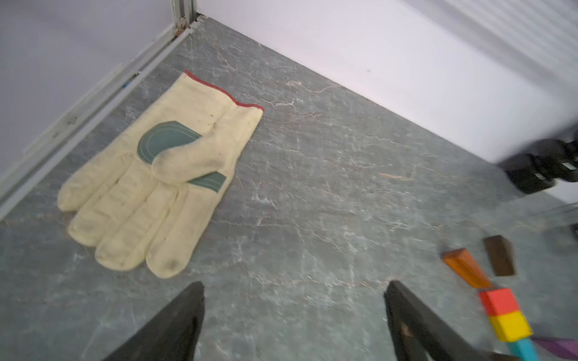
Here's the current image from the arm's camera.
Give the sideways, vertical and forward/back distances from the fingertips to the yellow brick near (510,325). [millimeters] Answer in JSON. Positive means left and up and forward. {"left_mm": -321, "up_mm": -227, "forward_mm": 111}
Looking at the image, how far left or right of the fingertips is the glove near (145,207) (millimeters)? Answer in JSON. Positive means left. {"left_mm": 151}
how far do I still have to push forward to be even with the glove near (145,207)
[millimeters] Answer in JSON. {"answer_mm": 112}
